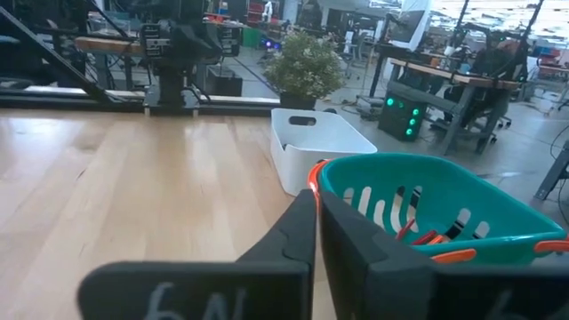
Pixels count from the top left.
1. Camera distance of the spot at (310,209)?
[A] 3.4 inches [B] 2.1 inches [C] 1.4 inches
[A]
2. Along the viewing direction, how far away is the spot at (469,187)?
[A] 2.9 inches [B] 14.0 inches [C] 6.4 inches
[B]
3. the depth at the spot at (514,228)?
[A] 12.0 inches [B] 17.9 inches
[A]
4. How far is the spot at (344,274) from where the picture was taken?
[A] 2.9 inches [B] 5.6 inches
[A]
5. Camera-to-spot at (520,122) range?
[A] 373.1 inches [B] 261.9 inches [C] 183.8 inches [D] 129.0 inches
[C]
